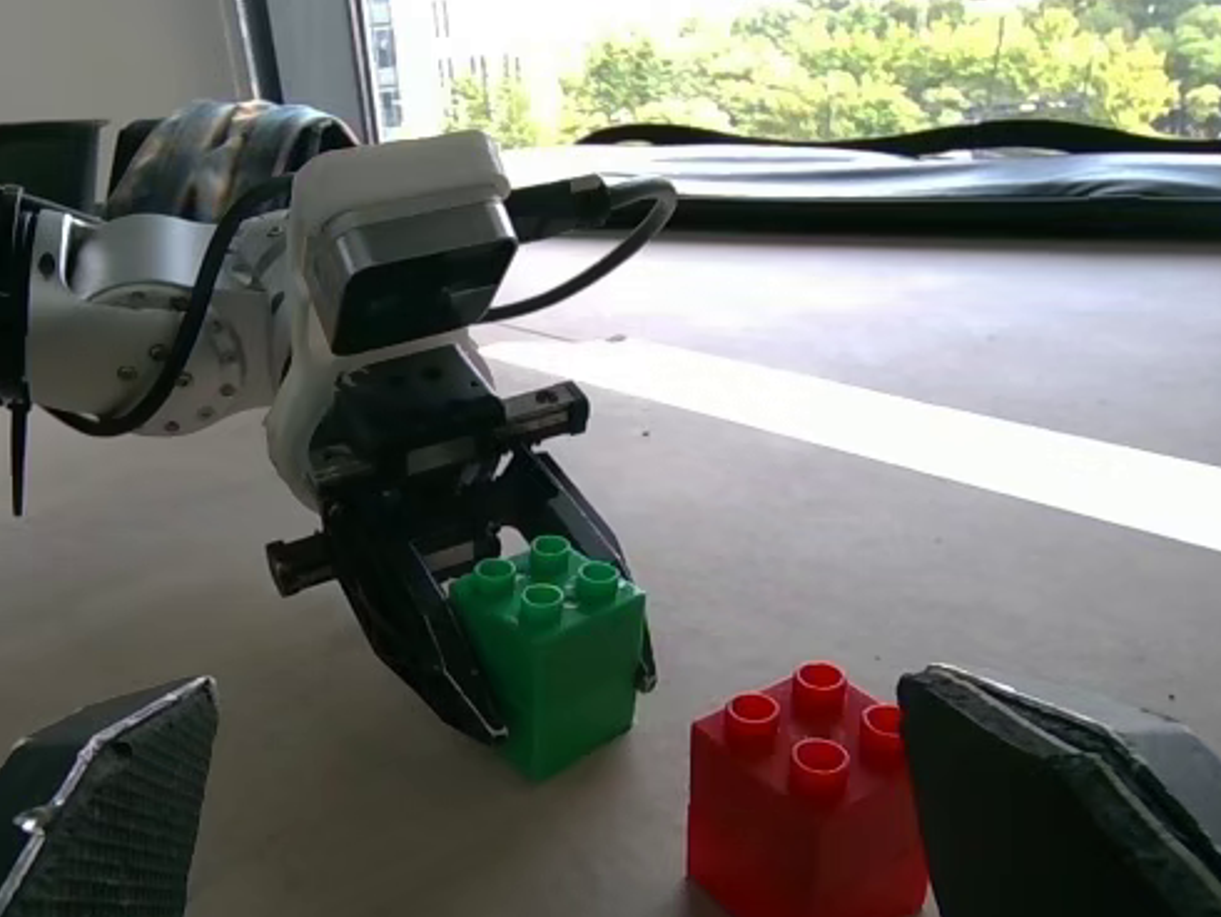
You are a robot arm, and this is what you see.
Loading items starting from the right side of the image, is the green cube @ column 554, row 621 loaded after or before the red cube @ column 803, row 843?
after
If a finger tracing straight across the picture must touch the red cube @ column 803, row 843 before the green cube @ column 554, row 621, does it start from the right or left?
right
